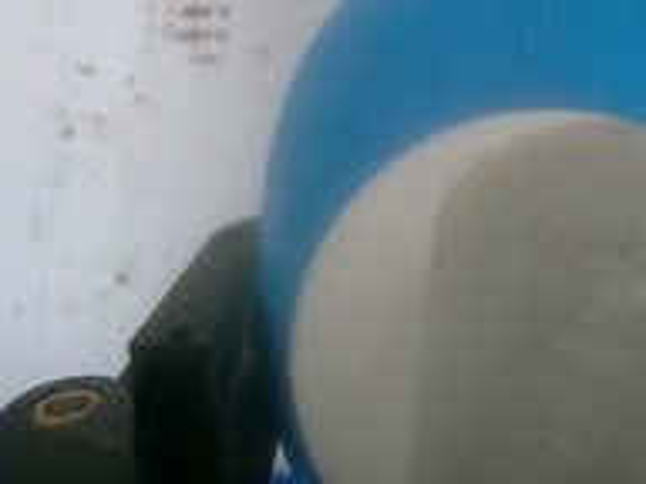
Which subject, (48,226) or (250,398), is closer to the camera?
(250,398)

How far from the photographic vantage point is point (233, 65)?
14.01 inches

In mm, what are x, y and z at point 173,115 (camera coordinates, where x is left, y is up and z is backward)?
(71, 61, -365)

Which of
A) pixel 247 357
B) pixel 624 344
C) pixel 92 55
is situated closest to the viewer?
pixel 624 344

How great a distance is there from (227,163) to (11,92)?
11.1cm

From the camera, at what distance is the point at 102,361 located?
15.36 inches

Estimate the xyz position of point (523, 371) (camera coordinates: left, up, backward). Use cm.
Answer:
(-1.7, -1.1, -5.9)

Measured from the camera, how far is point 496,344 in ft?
0.193

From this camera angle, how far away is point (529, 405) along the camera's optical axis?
59 mm

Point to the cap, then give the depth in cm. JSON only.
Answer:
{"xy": [546, 361], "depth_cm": 5.8}

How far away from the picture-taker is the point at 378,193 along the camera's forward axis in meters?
0.063

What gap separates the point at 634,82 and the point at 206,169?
310mm

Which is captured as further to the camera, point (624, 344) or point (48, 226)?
point (48, 226)

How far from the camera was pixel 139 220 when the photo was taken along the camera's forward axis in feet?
1.232

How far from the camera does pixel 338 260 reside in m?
0.064

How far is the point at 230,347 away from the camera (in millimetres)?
79

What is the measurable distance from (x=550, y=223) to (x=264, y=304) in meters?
0.037

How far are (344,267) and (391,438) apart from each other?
1.5 cm
